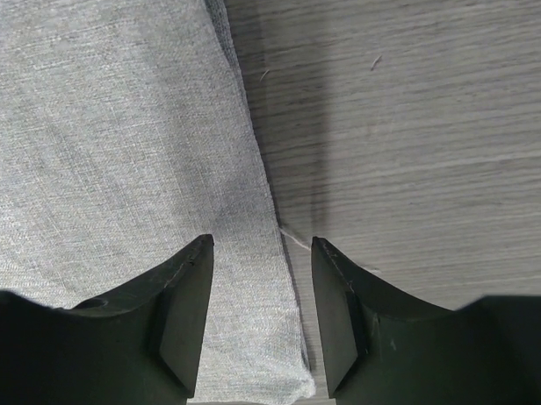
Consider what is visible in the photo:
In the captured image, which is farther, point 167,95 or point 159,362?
point 167,95

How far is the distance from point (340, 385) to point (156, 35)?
127 mm

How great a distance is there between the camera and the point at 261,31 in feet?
0.39

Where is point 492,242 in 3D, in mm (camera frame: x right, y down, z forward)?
(101, 18, 157)

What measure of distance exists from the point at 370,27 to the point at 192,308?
0.363 ft

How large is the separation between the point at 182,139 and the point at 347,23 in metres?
0.07

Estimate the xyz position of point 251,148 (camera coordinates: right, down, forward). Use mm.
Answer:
(-8, -22, 140)

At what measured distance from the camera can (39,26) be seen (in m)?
0.12

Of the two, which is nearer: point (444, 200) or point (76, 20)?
point (76, 20)

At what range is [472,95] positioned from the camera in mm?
126

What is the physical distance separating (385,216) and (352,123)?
0.05 metres

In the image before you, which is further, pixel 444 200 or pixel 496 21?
pixel 444 200

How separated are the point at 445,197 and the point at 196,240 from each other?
0.11m

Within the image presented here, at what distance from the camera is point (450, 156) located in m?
0.14

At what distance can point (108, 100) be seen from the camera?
13.3cm

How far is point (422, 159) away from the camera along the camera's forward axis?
0.14 m

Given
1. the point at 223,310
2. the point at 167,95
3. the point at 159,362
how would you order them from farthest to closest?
the point at 223,310 > the point at 167,95 > the point at 159,362

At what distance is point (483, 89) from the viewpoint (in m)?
0.12

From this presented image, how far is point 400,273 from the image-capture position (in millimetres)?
167

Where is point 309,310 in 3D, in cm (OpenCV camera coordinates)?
(2.1, 5.7, 18.2)

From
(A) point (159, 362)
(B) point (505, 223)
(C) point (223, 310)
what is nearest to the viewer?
(A) point (159, 362)

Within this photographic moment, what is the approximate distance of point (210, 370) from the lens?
208 millimetres

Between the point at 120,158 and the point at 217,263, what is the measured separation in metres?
0.07
